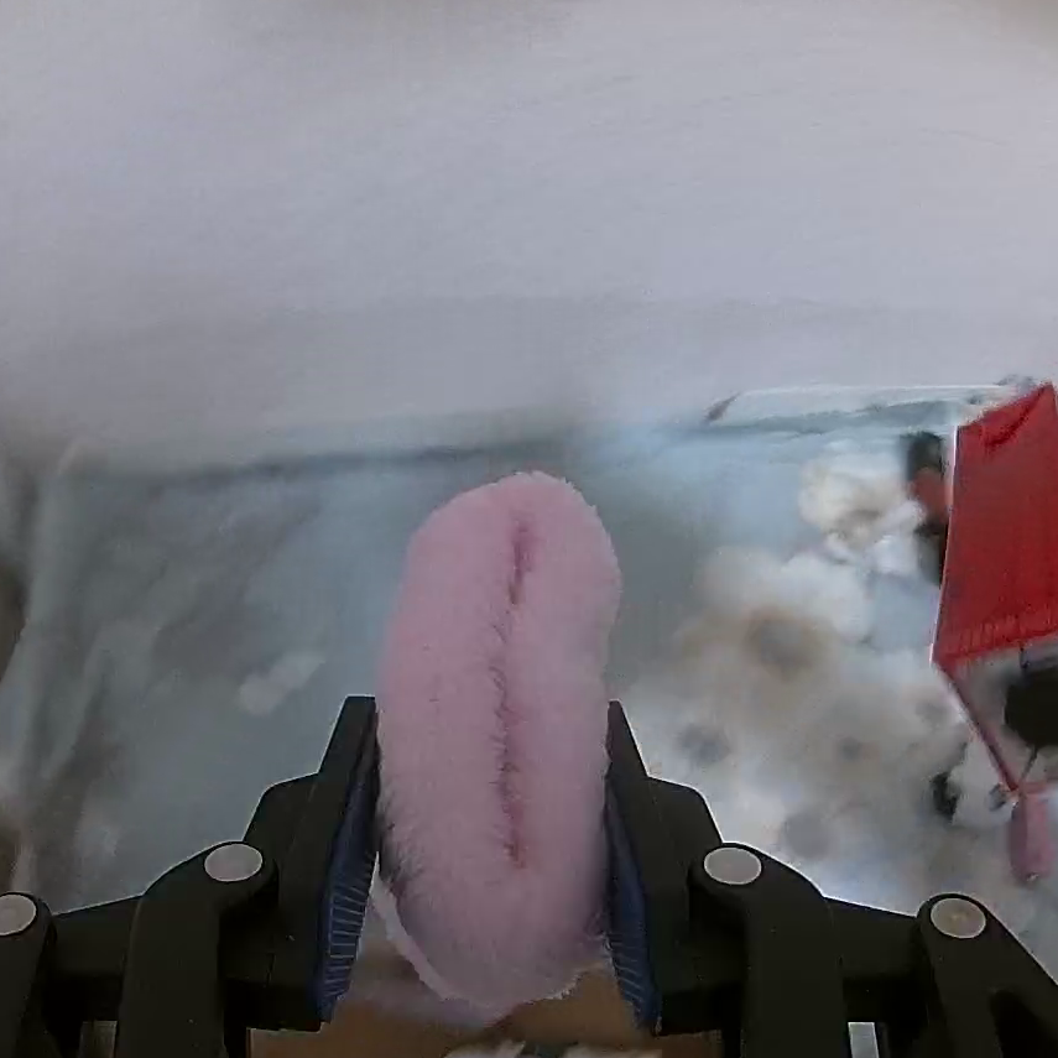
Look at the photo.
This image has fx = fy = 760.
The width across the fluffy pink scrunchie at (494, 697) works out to 3.2cm.
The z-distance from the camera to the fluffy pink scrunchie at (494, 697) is 10.5cm.
